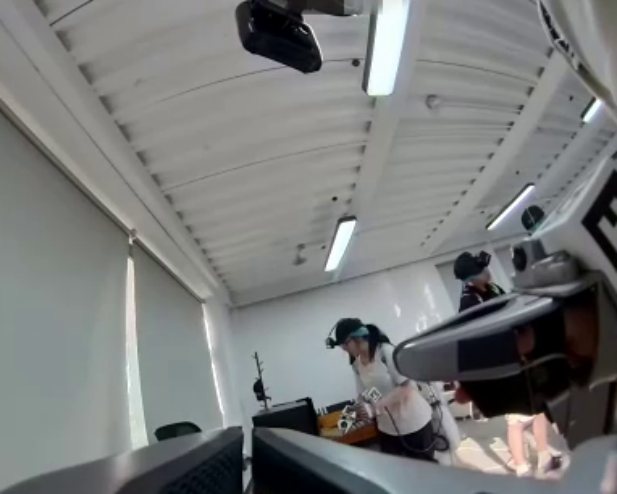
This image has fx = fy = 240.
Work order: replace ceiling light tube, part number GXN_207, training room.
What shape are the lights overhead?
Long, narrow rectangles

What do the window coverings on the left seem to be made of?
They seem to be made of a smooth, light grey fabric.

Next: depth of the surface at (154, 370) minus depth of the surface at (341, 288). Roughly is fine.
around -11 feet

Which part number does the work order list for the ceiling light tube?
The work order lists part number GXN_207.

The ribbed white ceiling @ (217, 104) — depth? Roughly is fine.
around 5 feet

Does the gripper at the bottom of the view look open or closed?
The gripper looks closed or nearly so, with only a thin gap between its two dark fingers.

